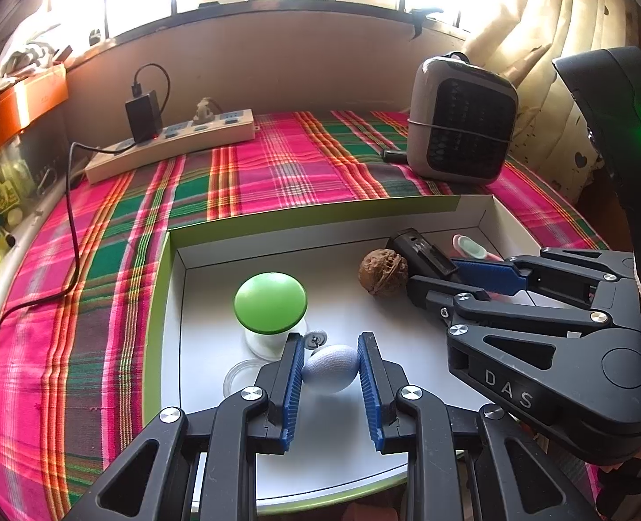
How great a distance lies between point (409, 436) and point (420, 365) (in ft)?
0.241

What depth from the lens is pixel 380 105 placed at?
0.470m

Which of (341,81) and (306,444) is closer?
(306,444)

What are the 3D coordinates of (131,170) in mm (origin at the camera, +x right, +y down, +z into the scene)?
(-255, -123, 288)

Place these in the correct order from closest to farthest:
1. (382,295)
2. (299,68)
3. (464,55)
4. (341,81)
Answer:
1. (382,295)
2. (464,55)
3. (299,68)
4. (341,81)

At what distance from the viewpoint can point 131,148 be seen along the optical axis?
0.280 metres

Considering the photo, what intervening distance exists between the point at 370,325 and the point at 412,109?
0.209 meters

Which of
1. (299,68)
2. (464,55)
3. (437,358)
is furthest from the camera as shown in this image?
(299,68)

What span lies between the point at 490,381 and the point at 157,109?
43.4 cm

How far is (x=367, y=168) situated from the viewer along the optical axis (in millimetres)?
270

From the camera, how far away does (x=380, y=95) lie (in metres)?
0.455

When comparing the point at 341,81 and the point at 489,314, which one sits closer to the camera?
the point at 489,314

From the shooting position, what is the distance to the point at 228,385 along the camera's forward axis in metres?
0.117

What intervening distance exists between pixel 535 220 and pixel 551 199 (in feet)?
0.365

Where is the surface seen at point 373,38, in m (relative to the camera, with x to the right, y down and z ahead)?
(0.092, -0.409, 0.372)

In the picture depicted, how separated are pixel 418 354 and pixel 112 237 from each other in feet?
0.850

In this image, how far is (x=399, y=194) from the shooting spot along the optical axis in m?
0.242

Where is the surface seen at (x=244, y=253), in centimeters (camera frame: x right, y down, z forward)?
(-4.9, -0.5, 17.1)

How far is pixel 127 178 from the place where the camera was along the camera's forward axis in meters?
0.273

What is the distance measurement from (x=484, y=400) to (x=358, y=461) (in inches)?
2.95

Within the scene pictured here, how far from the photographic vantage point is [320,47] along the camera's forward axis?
0.376 m

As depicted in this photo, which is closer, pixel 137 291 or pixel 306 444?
pixel 306 444

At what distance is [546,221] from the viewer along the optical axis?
0.785 feet
